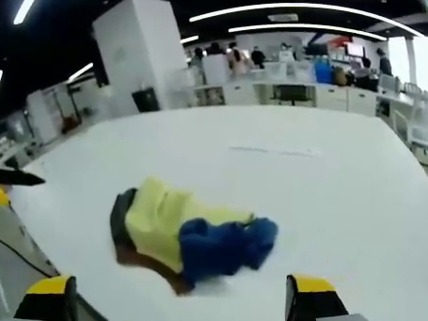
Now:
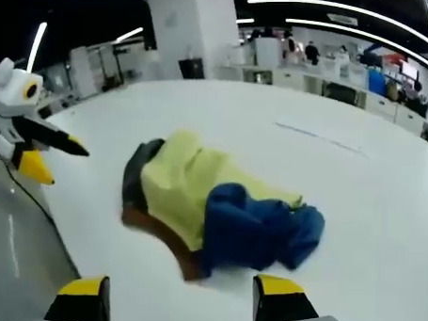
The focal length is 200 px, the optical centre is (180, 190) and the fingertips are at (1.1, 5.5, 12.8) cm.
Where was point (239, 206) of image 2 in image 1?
[202, 234]
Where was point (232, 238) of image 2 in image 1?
[203, 257]
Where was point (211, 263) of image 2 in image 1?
[193, 278]
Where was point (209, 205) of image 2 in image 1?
[181, 238]
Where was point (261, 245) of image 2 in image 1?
[224, 257]
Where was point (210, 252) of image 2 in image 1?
[190, 271]
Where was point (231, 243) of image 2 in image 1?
[203, 261]
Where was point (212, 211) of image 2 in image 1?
[184, 242]
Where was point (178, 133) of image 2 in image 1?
[146, 181]
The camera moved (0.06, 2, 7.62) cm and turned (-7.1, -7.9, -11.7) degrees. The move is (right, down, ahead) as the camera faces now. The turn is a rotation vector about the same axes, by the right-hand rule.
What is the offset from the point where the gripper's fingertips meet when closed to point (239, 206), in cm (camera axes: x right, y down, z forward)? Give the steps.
Same point in image 1: (202, 234)
Lens distortion: too large to triangulate
Estimated depth: about 19.0 cm
Right of the camera: about 5.8 cm
Down from the camera: about 1.6 cm
From the fingertips = (right, down, depth) - fingertips = (5.8, 1.6, 19.0) - (1.1, 5.5, 12.8) = (4.7, -3.9, 6.2) cm
If I closed now, would that point be between the fingertips? no
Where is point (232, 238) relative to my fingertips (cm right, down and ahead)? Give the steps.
Same point in image 1: (203, 257)
Lens distortion: too large to triangulate
Estimated depth: about 17.6 cm
Right of the camera: about 4.8 cm
Down from the camera: about 4.4 cm
From the fingertips = (right, down, depth) - fingertips = (4.8, 4.4, 17.6) - (1.1, 5.5, 12.8) = (3.7, -1.1, 4.8) cm
If I closed now, would that point be between the fingertips? no
